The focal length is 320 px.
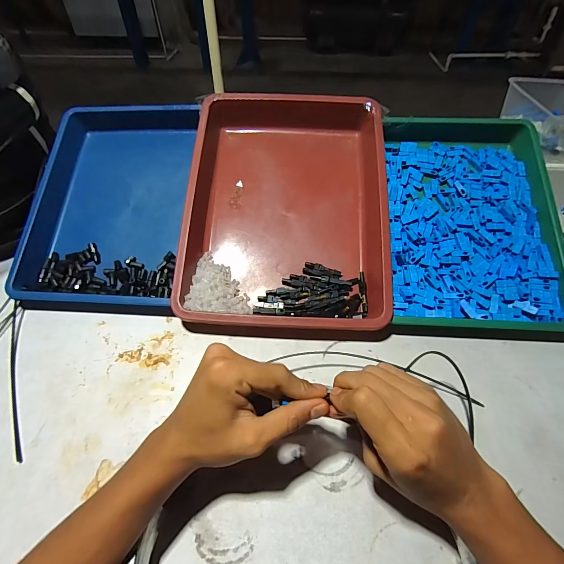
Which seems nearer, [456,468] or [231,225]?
[456,468]

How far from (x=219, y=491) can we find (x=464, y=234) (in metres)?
0.430

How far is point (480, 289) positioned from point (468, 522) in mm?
278

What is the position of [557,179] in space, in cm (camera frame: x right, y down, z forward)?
(45.9, -17.1, 52.6)

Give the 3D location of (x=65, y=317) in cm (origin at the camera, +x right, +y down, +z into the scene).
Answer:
(-28.8, 4.8, 41.9)

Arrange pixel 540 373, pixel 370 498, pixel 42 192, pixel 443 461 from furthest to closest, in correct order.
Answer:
pixel 42 192 → pixel 540 373 → pixel 370 498 → pixel 443 461

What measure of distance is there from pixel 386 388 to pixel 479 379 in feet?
0.701

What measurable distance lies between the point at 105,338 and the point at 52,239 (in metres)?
0.189

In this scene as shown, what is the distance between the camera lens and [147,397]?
13.69 inches

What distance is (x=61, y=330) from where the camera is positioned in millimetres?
404

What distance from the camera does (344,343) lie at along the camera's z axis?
395 millimetres

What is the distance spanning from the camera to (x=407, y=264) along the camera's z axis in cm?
42.6

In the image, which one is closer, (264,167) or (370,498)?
(370,498)

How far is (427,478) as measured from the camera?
0.197 meters

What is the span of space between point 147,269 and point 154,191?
0.130m

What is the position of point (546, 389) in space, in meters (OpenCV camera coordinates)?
(0.295, 0.120, 0.353)

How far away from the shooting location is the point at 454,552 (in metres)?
0.259

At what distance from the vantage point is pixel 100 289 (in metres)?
0.430

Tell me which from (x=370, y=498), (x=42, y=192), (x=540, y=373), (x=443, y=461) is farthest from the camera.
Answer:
(x=42, y=192)

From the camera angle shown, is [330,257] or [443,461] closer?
[443,461]

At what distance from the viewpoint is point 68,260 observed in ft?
1.474

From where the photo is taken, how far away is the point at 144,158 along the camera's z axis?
1.665 ft

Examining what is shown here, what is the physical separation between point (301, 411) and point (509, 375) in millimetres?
281
